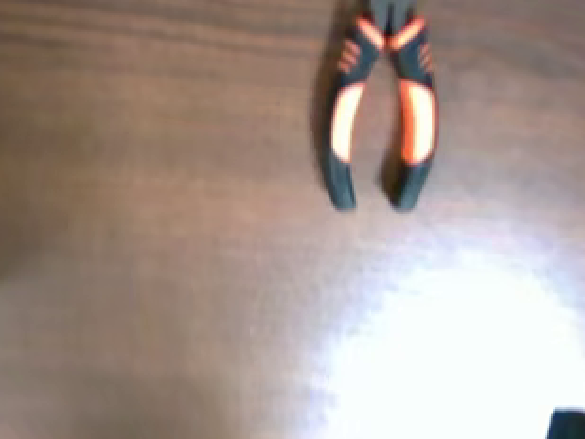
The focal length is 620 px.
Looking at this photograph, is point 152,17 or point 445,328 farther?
point 445,328

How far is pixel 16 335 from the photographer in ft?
1.09

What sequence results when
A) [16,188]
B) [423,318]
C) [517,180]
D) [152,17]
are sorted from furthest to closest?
[423,318] > [517,180] > [16,188] > [152,17]

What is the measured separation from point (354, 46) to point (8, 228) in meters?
0.20

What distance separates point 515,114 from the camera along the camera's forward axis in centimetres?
31.6

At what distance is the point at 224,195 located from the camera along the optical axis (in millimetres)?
316

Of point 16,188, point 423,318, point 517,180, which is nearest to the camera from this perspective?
point 16,188

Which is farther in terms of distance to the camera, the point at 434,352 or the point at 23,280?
the point at 434,352

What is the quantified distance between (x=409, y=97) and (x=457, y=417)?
197 mm

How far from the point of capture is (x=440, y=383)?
365mm

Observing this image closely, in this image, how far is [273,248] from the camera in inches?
12.92

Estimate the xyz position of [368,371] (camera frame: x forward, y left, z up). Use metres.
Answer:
(0.358, -0.043, -0.087)

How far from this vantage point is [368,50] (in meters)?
0.28

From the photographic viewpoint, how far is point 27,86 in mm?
289

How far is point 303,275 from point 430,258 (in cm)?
6.9

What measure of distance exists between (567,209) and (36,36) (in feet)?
0.93

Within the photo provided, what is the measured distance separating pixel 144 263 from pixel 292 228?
8.1 cm

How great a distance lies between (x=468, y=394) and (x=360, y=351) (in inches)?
2.83

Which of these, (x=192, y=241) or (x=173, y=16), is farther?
(x=192, y=241)

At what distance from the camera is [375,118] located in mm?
310

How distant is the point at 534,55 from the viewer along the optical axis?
1.009 feet

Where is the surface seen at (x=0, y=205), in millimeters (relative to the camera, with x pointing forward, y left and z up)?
(307, 151, 7)

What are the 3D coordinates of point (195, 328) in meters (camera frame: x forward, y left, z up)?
(0.339, 0.054, -0.060)
